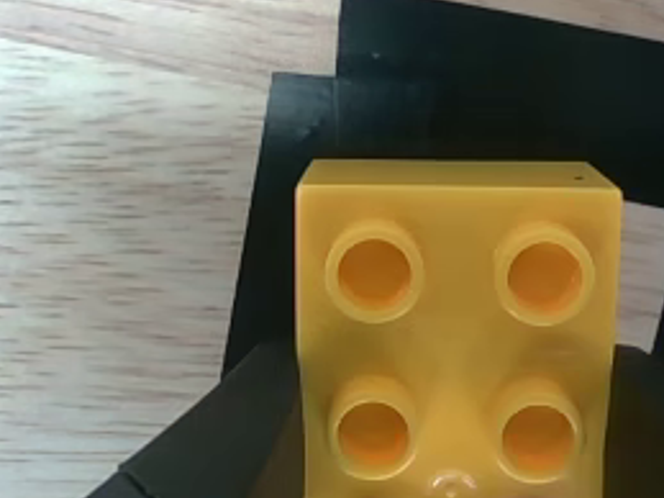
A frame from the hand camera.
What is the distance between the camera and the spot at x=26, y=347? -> 4.6 inches
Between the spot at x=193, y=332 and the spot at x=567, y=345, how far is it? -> 1.6 inches
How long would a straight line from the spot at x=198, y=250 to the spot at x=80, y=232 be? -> 0.5 inches
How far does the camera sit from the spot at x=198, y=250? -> 4.4 inches
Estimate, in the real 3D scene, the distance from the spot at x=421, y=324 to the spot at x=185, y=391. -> 1.3 inches
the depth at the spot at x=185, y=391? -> 4.6 inches
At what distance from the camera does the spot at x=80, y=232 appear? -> 4.4 inches
